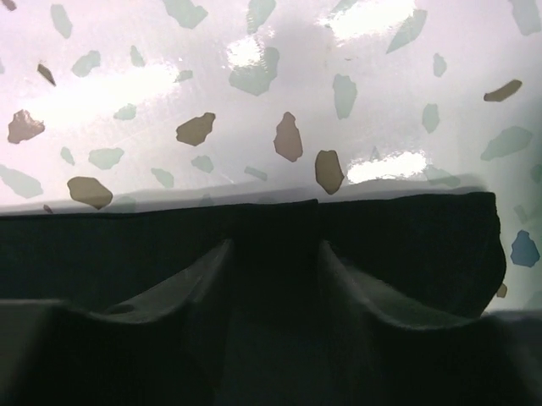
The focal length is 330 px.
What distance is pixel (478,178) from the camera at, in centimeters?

14.5 centimeters

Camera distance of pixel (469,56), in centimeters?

12.6 centimeters

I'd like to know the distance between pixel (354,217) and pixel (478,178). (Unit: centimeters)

5.7 centimeters

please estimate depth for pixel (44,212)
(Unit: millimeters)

162 millimeters

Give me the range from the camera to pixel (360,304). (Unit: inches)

3.1 inches

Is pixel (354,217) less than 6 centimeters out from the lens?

No

